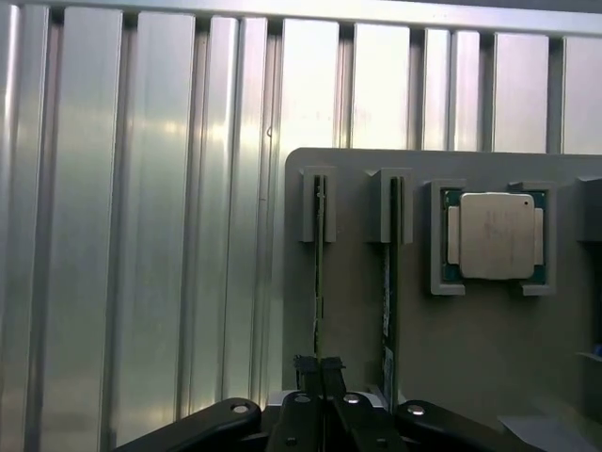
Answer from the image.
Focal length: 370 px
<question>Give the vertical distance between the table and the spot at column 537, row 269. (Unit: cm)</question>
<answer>1.8</answer>
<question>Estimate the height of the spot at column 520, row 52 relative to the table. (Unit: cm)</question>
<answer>0.0</answer>
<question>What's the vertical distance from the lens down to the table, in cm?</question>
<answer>20.1</answer>
